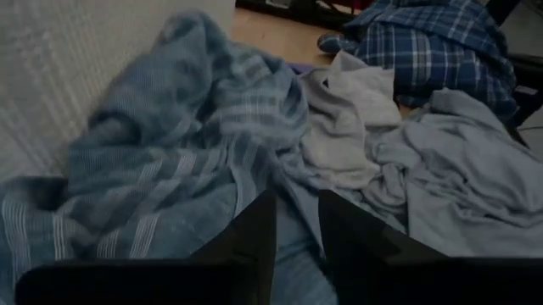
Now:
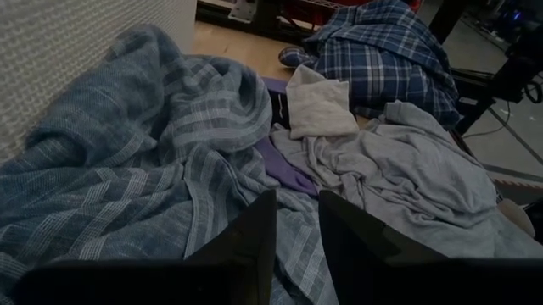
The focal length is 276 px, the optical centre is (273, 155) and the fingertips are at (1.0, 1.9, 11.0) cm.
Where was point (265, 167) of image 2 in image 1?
[303, 157]
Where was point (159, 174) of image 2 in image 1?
[205, 156]
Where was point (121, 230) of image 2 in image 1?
[173, 207]
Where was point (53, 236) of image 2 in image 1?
[113, 209]
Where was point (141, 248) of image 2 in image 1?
[191, 226]
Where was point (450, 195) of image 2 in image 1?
[505, 191]
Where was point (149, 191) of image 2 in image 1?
[197, 173]
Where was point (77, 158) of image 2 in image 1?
[134, 138]
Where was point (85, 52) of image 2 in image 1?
[139, 36]
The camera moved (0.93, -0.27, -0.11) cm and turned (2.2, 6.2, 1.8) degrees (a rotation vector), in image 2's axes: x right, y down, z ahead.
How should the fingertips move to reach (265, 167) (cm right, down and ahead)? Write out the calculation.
Match in image 1: (303, 157)
Lens distortion: small
With the camera's turn undone = (303, 157) rotated by (-2.2, -6.2, -1.8) degrees = (273, 167)
Shift in x = 273 - 265 = 8 px, too small to triangulate
Estimated depth ~ 28.2 cm
Right of the camera = (x - centre x) * depth / focal length = (265 - 273) * 28.2 / 276 = -0.8 cm
Down from the camera = (y - centre y) * depth / focal length = (167 - 155) * 28.2 / 276 = 1.2 cm
From the fingertips = (right, down, depth) - fingertips = (-0.8, 1.2, 28.2) - (1.0, 1.9, 11.0) = (-1.8, -0.7, 17.2) cm
Would closing now pinch that exact spot? no
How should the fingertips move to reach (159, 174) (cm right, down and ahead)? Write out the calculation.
Match in image 1: (205, 156)
Lens distortion: small, but the point shifts too little to triangulate reliably
Estimated depth ~ 16.9 cm
Right of the camera = (x - centre x) * depth / focal length = (159 - 273) * 16.9 / 276 = -7.0 cm
Down from the camera = (y - centre y) * depth / focal length = (174 - 155) * 16.9 / 276 = 1.2 cm
From the fingertips = (right, down, depth) - fingertips = (-7.0, 1.2, 16.9) - (1.0, 1.9, 11.0) = (-8.0, -0.7, 5.9) cm
Would closing now pinch that exact spot? no
